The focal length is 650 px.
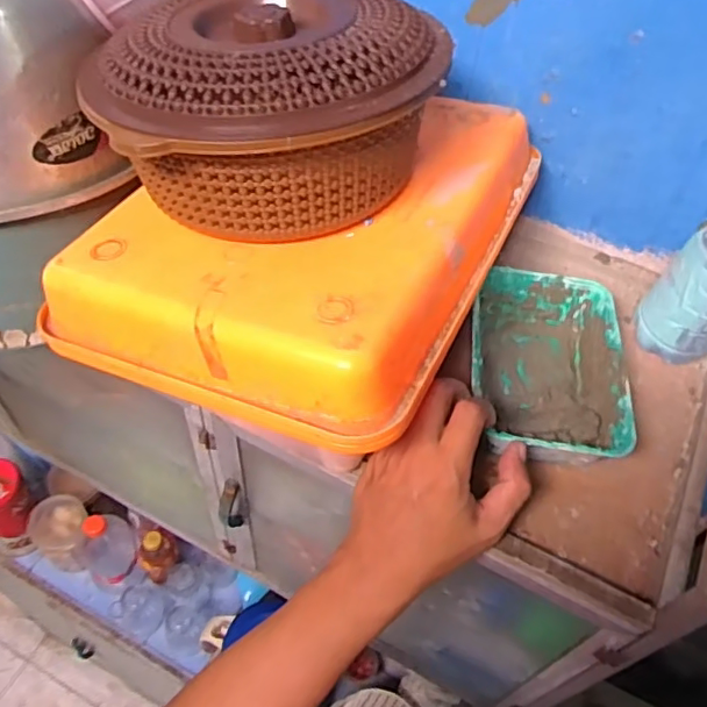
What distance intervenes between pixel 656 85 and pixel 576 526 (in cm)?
33.4

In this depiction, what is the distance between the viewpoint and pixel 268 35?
1.304 ft

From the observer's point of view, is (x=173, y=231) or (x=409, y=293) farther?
(x=173, y=231)

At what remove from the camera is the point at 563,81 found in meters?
0.521

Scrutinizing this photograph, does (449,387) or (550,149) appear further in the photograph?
(550,149)

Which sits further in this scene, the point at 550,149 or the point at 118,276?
the point at 550,149

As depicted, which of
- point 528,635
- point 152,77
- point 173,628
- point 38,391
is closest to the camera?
point 152,77

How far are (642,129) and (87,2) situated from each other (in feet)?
1.380

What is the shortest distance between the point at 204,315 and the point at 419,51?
0.201 metres

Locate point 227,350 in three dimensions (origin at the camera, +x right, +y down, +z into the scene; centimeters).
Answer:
(-7.3, -0.2, 37.6)

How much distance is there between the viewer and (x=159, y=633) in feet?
3.548

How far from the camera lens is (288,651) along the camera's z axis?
16.40 inches

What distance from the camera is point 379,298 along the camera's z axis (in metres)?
0.378

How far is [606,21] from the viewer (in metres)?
0.475

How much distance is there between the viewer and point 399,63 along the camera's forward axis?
372 mm

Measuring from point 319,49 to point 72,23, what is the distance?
0.608 feet

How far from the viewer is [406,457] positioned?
40.9 cm

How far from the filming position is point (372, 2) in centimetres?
41.2

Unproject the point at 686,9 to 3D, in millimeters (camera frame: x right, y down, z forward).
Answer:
(228, -236, 446)

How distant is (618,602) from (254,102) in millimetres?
371

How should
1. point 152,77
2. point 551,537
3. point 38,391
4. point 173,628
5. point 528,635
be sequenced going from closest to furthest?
point 152,77 → point 551,537 → point 528,635 → point 38,391 → point 173,628

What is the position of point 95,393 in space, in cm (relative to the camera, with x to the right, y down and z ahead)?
(-24.7, 3.8, 62.4)

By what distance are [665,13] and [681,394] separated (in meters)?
0.288
